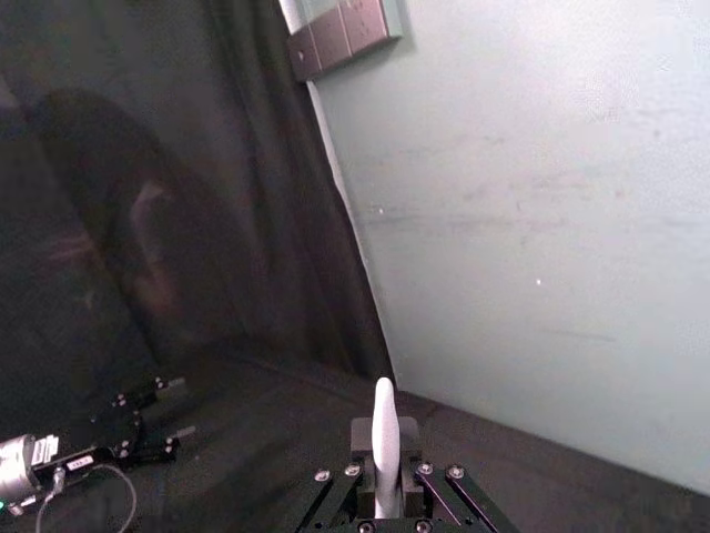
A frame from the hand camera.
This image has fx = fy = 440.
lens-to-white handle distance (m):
0.139
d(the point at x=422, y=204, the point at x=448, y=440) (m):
0.483
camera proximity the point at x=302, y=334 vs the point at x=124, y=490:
point at x=124, y=490
